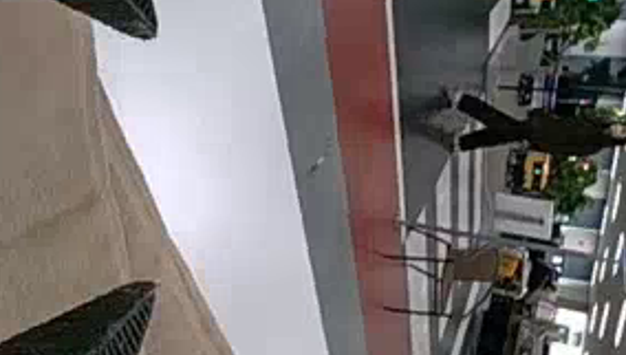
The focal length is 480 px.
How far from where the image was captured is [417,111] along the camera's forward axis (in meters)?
3.912

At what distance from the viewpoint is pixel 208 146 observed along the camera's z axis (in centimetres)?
47.4

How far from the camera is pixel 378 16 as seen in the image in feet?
9.516

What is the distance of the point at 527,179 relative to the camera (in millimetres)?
9055

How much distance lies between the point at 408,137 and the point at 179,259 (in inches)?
137.42

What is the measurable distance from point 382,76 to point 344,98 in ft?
1.896

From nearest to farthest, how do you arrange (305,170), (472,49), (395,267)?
(305,170)
(395,267)
(472,49)

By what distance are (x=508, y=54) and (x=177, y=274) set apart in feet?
26.698

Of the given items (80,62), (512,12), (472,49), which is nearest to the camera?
(80,62)

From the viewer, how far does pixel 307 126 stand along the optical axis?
2.295m

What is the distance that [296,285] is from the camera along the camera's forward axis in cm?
67.2

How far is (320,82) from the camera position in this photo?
7.743 ft

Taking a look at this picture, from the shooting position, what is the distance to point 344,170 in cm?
277.5

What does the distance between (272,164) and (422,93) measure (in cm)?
361.3

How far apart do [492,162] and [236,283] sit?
7553 mm

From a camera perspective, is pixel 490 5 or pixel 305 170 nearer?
pixel 305 170

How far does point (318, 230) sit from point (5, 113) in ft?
7.554

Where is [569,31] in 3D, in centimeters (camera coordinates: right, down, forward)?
(456.2, -258.6, 804.6)

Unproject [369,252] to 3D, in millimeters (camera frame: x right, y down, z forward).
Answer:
(392, 513, 3291)

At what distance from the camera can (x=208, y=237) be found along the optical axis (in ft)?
1.619

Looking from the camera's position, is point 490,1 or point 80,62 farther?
point 490,1

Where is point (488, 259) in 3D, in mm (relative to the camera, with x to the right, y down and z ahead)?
(1348, 625, 3601)

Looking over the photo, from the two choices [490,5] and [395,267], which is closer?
[395,267]
